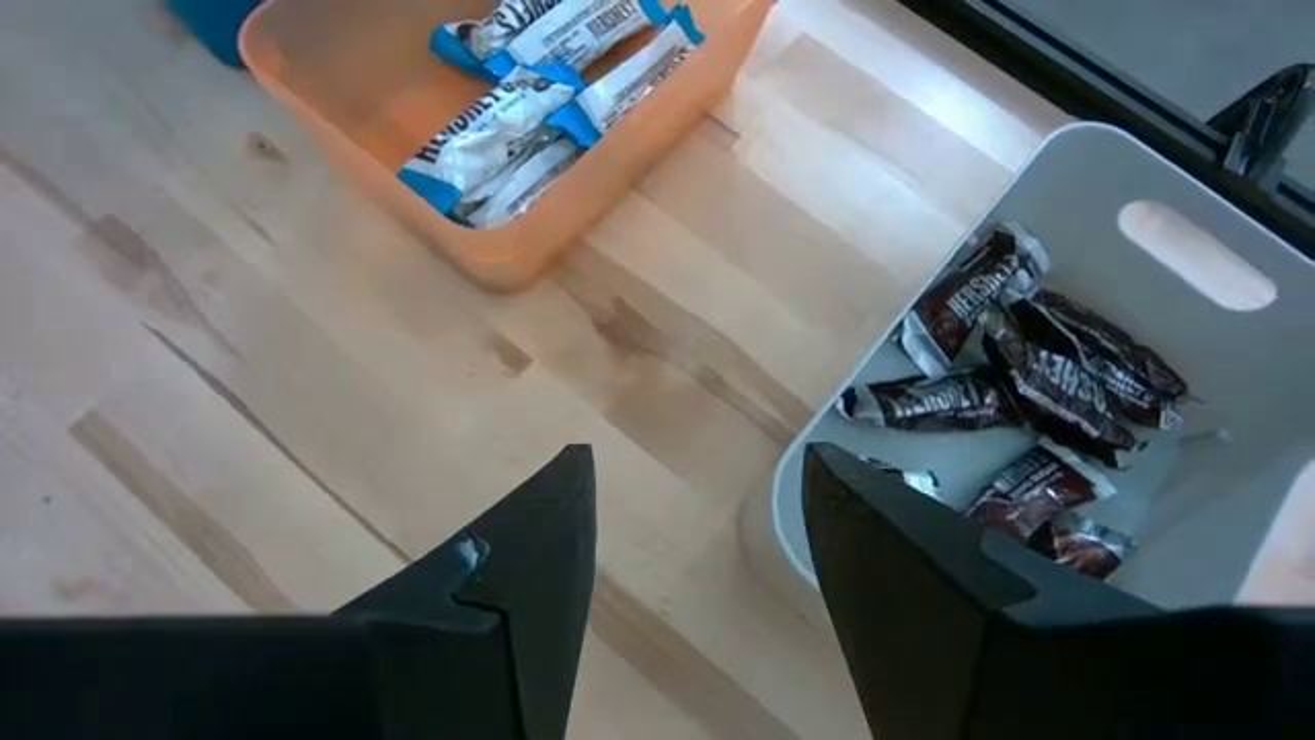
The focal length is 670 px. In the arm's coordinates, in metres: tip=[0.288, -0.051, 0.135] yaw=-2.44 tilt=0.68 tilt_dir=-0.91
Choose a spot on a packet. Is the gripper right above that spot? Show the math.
Packet: at (960, 401)
Spot straight below the gripper: (669, 542)
Error right in the image ≈ 0.113 m
Error up in the image ≈ 0.053 m
Image right, in the arm's axes = (cos(yaw), sin(yaw)) = (cos(-2.44), sin(-2.44)) = (-0.764, -0.645)
Image up, in the arm's axes = (-sin(yaw), cos(yaw)) = (0.645, -0.764)
Move = error right × image right + error up × image up = 0.113 × (-0.764, -0.645) + 0.053 × (0.645, -0.764) = (-0.052, -0.113) m
Goal = tip + move = (0.288, -0.051) + (-0.052, -0.113) = (0.236, -0.164) m
Length of the move = √((-0.052)² + (-0.113)²) = 0.124 m
Lined up (within 0.02 m)? 0.124 ≥ 0.02, so no
